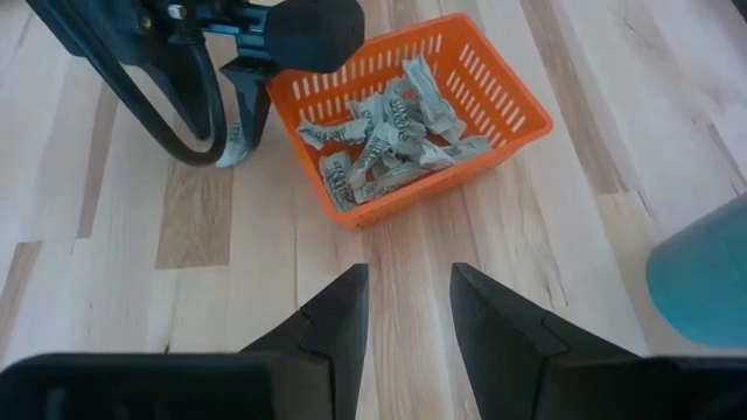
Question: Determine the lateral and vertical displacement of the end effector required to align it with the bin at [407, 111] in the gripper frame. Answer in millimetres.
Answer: It's 12 mm to the right and 28 mm up in the gripper's frame.

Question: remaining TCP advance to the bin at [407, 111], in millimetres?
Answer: 188 mm ahead.

